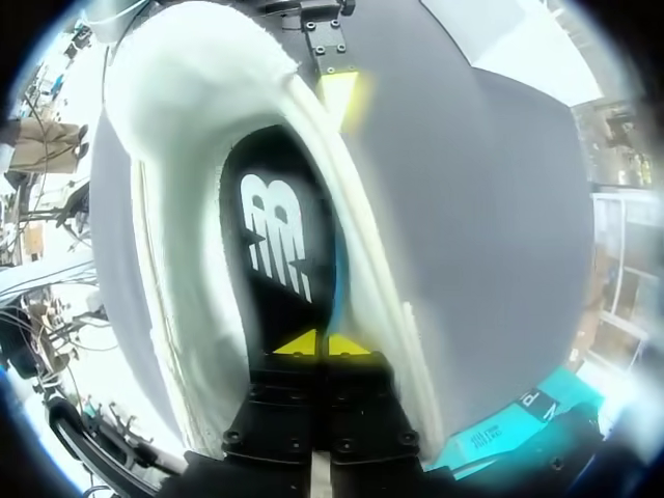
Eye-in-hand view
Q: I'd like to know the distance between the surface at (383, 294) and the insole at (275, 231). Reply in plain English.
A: The vector from the surface at (383, 294) to the insole at (275, 231) has a length of 64 millimeters.
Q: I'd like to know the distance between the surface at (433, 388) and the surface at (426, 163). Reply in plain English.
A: The vector from the surface at (433, 388) to the surface at (426, 163) has a length of 193 millimeters.
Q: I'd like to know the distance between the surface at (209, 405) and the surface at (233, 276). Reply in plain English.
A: The vector from the surface at (209, 405) to the surface at (233, 276) has a length of 140 millimeters.
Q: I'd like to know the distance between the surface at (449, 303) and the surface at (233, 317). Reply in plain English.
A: The vector from the surface at (449, 303) to the surface at (233, 317) has a length of 155 millimeters.
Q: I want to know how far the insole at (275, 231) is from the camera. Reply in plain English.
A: Judging by eye, the insole at (275, 231) is 115 millimeters from the camera.
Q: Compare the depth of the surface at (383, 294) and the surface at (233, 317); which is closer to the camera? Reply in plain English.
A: The surface at (383, 294) and the surface at (233, 317) differ in depth, and the closer of them is the surface at (383, 294).
